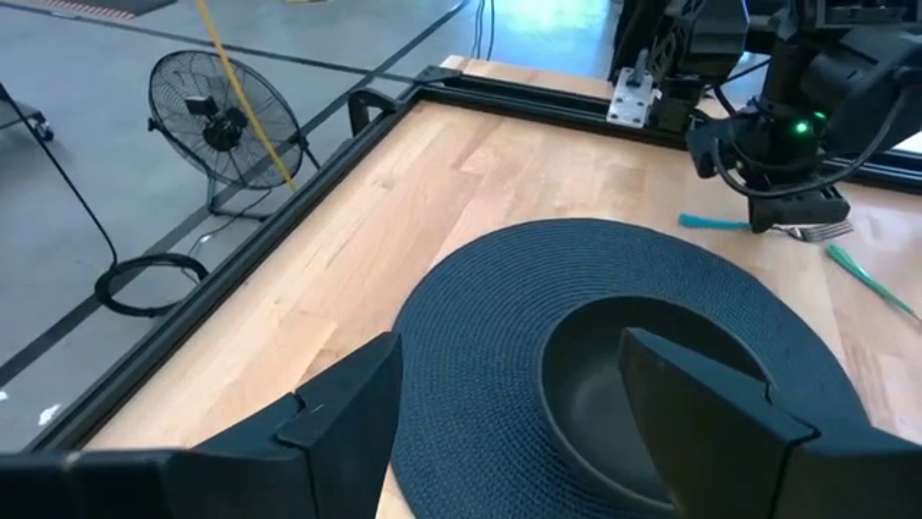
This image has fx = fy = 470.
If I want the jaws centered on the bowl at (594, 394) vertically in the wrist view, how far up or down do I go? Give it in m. down: 0.160 m
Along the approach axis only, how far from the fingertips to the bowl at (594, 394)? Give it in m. 0.205 m
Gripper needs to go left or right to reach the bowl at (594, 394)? right
